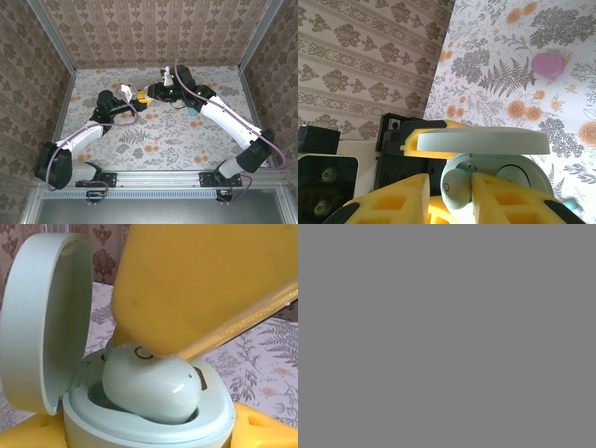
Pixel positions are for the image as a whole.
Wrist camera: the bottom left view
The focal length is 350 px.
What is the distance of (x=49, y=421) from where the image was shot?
0.078 meters

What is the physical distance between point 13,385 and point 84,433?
0.64 inches

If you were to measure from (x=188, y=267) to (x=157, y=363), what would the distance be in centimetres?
2.4

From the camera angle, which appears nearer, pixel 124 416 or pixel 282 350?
pixel 124 416

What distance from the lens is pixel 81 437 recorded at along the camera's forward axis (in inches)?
2.73

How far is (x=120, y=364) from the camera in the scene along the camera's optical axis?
0.237 ft

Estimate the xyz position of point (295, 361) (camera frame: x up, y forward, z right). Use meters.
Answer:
(-0.040, 0.574, 0.237)

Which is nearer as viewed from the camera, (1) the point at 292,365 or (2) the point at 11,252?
(1) the point at 292,365

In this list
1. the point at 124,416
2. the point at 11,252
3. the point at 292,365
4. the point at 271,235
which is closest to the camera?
the point at 271,235

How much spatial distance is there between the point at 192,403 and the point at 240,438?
1.2 cm

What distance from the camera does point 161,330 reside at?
2.42 inches

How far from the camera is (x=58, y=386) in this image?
8.4cm

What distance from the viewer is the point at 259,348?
0.604m

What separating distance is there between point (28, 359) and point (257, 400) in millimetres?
478

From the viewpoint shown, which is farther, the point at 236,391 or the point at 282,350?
the point at 282,350

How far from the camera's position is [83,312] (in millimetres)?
106

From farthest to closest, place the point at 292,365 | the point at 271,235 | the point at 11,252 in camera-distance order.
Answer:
the point at 11,252, the point at 292,365, the point at 271,235

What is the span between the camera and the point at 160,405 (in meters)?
0.069

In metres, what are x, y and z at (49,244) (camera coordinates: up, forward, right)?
(0.018, 0.066, -0.019)

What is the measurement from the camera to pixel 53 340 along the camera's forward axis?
0.089 meters

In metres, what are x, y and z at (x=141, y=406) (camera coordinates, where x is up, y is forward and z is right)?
(-0.013, 0.070, -0.002)

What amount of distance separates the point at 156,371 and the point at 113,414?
0.47 inches

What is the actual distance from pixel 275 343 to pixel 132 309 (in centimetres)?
59.7
